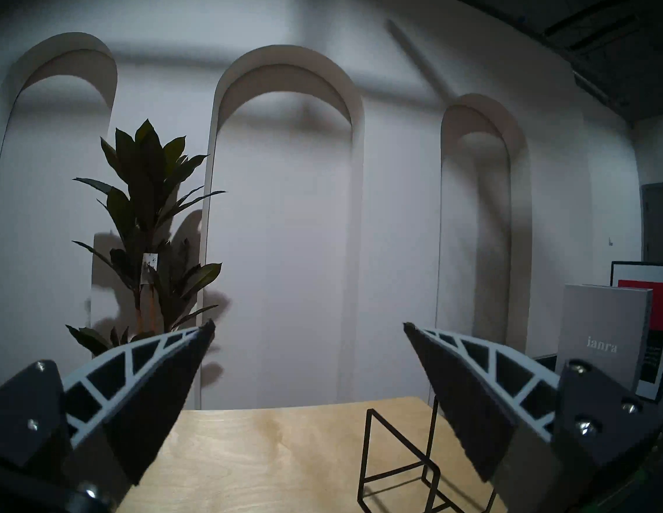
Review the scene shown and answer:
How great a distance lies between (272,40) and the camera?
1357mm

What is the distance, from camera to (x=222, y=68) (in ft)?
4.221

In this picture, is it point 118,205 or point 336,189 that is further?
point 336,189

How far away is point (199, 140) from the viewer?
126.4cm

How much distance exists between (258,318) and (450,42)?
215.0 centimetres

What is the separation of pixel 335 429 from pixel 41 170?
6.171 ft

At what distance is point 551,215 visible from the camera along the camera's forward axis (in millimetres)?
1937

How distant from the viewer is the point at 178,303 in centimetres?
114.6

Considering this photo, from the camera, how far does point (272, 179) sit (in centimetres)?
155.7

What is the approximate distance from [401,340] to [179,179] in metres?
1.365

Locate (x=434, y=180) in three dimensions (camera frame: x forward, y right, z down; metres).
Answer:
(1.635, 0.601, -0.440)

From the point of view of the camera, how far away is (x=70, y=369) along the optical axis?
124.7cm

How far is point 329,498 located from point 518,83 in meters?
2.638

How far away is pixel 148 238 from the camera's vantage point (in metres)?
1.078

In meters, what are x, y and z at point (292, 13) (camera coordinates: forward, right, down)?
(1.386, -0.207, -1.356)

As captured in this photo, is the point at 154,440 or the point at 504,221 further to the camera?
the point at 504,221

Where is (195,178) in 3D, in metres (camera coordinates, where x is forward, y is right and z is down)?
(1.260, -0.637, -0.366)

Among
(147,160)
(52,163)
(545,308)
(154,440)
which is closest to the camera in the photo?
(154,440)

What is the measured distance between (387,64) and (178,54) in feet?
3.783

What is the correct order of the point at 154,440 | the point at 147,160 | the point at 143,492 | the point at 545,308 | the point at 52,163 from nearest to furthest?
the point at 154,440, the point at 143,492, the point at 147,160, the point at 52,163, the point at 545,308

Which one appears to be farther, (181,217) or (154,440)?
(181,217)

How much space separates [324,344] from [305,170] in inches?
40.14

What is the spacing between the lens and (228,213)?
4.905 ft
